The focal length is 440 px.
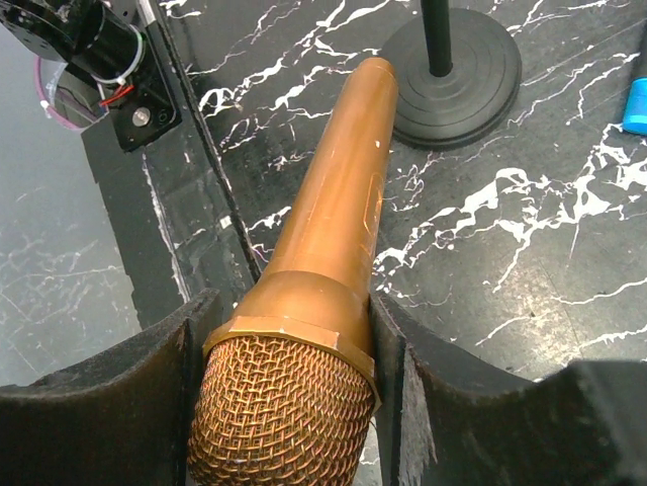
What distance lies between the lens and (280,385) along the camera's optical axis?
9.5 cm

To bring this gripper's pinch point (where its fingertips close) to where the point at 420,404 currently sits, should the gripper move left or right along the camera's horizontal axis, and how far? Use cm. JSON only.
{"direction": "right", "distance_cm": 2.7}

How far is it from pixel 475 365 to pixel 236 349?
0.174ft

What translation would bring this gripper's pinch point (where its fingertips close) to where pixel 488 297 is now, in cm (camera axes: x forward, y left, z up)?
(16.0, -12.6, -1.9)

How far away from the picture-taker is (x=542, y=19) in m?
0.332

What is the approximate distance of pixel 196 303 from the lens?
0.129 meters

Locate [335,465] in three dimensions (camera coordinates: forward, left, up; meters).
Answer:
(0.093, -0.002, -0.047)

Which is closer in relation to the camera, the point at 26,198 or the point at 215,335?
the point at 215,335

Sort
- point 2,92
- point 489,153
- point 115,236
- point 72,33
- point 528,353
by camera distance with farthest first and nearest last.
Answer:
1. point 2,92
2. point 115,236
3. point 72,33
4. point 489,153
5. point 528,353

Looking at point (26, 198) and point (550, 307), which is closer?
point (550, 307)

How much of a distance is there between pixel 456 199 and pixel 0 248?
0.472 metres

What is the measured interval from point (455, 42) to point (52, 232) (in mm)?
420

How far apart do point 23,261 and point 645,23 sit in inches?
23.05

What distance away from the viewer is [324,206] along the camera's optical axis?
15.0 centimetres

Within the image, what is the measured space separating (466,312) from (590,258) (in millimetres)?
89

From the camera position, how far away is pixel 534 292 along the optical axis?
30.1 centimetres

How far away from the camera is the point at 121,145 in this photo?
17.00 inches

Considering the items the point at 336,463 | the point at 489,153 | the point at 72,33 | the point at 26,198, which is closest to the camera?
the point at 336,463

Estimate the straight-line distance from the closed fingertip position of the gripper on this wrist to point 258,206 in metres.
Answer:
0.238

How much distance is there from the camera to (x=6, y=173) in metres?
0.484

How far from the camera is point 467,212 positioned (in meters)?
0.324

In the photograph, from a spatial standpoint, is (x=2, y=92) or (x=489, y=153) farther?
(x=2, y=92)

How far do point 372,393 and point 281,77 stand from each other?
0.343 meters

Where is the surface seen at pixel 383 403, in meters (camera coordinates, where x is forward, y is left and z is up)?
(0.118, -0.016, -0.043)

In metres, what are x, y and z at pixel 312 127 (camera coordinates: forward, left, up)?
(0.375, 0.009, 0.099)

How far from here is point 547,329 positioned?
0.295 metres

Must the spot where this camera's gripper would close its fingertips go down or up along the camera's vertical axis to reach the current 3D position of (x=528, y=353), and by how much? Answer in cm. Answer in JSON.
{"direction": "down", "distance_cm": 5.6}
